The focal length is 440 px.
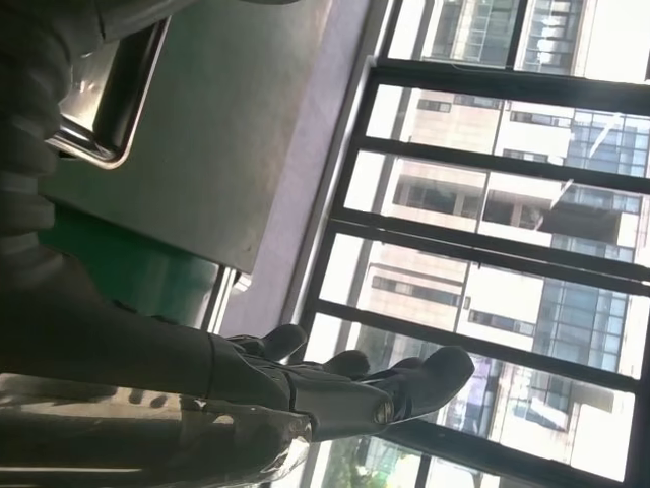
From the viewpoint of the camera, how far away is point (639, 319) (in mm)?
2073

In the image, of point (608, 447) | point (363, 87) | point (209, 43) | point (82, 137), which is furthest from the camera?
point (363, 87)

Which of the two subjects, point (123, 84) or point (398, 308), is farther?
point (398, 308)

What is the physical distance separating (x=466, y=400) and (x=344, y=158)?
157.7cm

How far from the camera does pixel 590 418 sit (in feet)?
6.65

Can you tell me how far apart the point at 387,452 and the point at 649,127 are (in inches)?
89.30

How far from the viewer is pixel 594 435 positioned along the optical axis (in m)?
2.00

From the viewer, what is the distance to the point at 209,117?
554mm

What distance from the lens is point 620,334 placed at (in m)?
2.08

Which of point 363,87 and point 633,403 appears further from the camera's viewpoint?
point 363,87

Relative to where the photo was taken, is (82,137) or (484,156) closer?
(82,137)

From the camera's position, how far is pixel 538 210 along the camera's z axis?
7.870 ft

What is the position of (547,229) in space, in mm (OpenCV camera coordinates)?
(1244, -82, 2356)

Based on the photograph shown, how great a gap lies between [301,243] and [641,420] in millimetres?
1907

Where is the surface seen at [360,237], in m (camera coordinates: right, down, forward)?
(0.220, -0.040, 2.686)

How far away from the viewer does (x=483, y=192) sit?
2.52 meters

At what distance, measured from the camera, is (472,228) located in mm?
2488

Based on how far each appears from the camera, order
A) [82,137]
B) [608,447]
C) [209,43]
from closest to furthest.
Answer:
[82,137] → [209,43] → [608,447]

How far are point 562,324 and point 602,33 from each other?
1.75 metres

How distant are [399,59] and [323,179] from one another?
973mm

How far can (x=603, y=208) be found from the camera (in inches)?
89.62

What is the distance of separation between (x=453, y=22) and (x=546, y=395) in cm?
235.7

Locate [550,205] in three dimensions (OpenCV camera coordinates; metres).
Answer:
(1.276, -0.215, 2.382)
